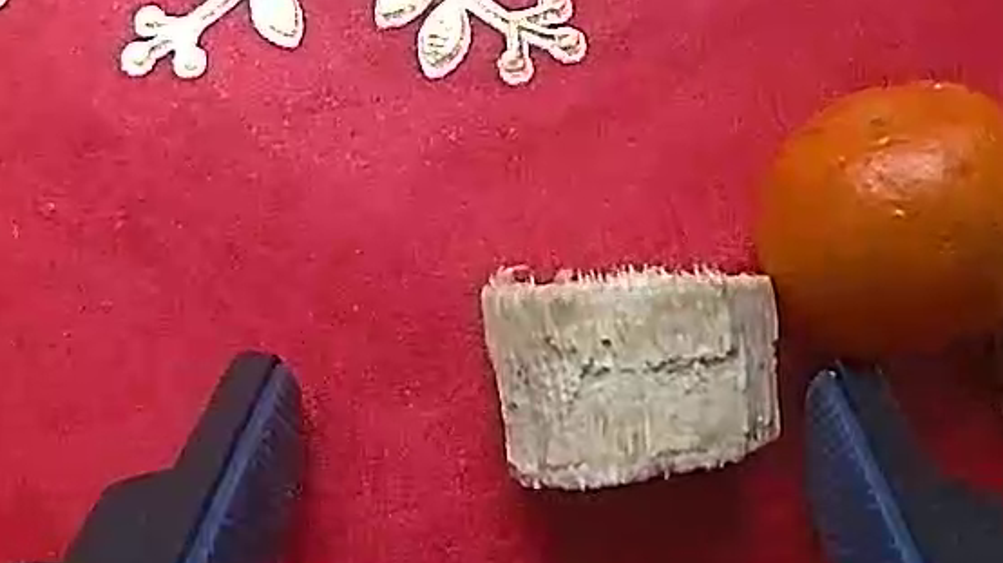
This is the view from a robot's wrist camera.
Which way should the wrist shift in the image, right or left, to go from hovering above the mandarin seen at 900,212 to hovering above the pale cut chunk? left
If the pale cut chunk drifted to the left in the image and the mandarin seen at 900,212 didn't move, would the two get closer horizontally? no
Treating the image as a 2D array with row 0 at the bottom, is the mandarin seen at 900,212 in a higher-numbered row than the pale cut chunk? yes
